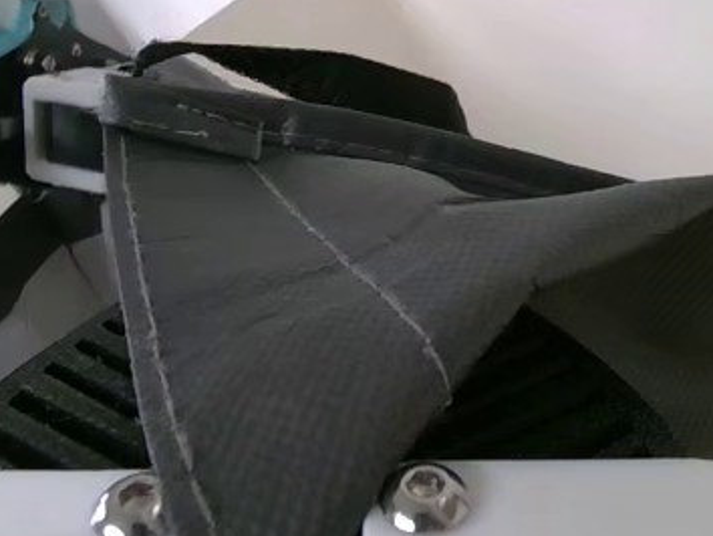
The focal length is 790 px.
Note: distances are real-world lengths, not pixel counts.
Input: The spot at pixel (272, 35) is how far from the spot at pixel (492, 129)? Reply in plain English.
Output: 11.4 inches or so.
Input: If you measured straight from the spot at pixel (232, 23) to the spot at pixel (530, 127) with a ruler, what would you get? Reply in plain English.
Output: About 14.7 inches apart.
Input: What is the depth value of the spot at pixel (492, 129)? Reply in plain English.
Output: 37.1 inches or so.
